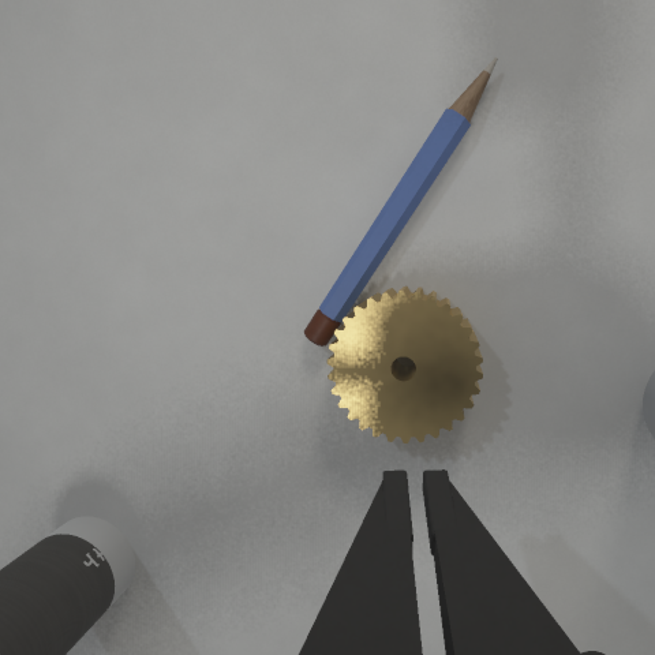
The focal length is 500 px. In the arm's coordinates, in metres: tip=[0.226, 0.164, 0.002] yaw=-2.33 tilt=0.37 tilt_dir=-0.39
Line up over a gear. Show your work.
Gear: at (396, 385)
Spot straight below the gripper: (422, 407)
Gap right in the image ≈ -0.010 m
Gap up in the image ≈ 0.007 m
Image right, in the arm's axes = (cos(yaw), sin(yaw)) = (cos(-2.33), sin(-2.33)) = (-0.688, -0.725)
Image up, in the arm's axes = (-sin(yaw), cos(yaw)) = (0.725, -0.688)
Move = gap right * image right + gap up * image up = -0.010 * (-0.688, -0.725) + 0.007 * (0.725, -0.688) = (0.012, 0.002) m
Goal = tip + move = (0.226, 0.164) + (0.012, 0.002) = (0.238, 0.166) m
Distance to move = sqrt(0.012^2 + 0.002^2) = 0.012 m
Lined up before the move (within 0.02 m)? 0.012 < 0.02, so yes
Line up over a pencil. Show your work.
Pencil: at (397, 210)
Spot straight below the gripper: (422, 407)
Gap right in the image ≈ -0.010 m
Gap up in the image ≈ 0.069 m
Image right, in the arm's axes = (cos(yaw), sin(yaw)) = (cos(-2.33), sin(-2.33)) = (-0.688, -0.725)
Image up, in the arm's axes = (-sin(yaw), cos(yaw)) = (0.725, -0.688)
Move = gap right * image right + gap up * image up = -0.010 * (-0.688, -0.725) + 0.069 * (0.725, -0.688) = (0.057, -0.040) m
Goal = tip + move = (0.226, 0.164) + (0.057, -0.040) = (0.283, 0.124) m
Distance to move = sqrt(0.057^2 + (-0.040)^2) = 0.070 m
Lined up before the move (within 0.02 m)? 0.070 >= 0.02, so no
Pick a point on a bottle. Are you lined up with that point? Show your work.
Bottle: at (41, 595)
Spot straight below the gripper: (422, 407)
Gap right in the image ≈ -0.140 m
Gap up in the image ≈ -0.071 m
Image right, in the arm's axes = (cos(yaw), sin(yaw)) = (cos(-2.33), sin(-2.33)) = (-0.688, -0.725)
Image up, in the arm's axes = (-sin(yaw), cos(yaw)) = (0.725, -0.688)
Move = gap right * image right + gap up * image up = -0.140 * (-0.688, -0.725) + (-0.071) * (0.725, -0.688) = (0.045, 0.150) m
Goal = tip + move = (0.226, 0.164) + (0.045, 0.150) = (0.271, 0.314) m
Distance to move = sqrt(0.045^2 + 0.150^2) = 0.157 m
Lined up (within 0.02 m)? 0.157 >= 0.02, so no
